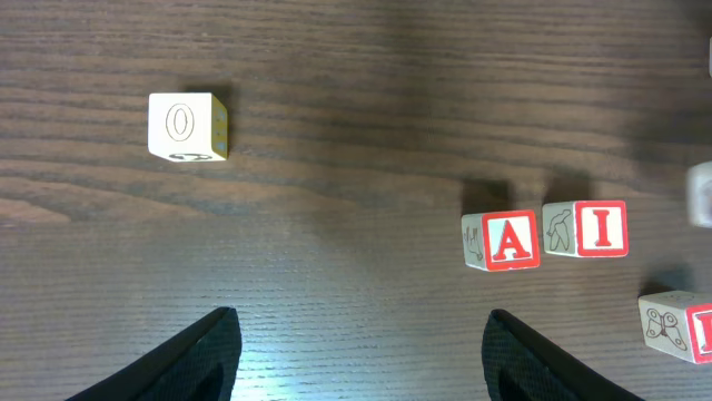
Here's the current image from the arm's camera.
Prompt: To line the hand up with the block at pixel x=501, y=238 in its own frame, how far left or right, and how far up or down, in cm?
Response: right: 7.4, then down: 2.7

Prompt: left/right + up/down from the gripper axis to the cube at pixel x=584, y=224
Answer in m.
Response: right: 0.120, then down: 0.022

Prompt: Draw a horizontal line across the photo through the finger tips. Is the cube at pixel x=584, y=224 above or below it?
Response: above

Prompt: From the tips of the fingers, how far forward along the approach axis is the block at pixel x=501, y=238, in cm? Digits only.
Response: 8.8

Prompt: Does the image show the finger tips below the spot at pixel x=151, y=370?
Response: no

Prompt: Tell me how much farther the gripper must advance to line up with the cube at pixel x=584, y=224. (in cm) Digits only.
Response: 9.4

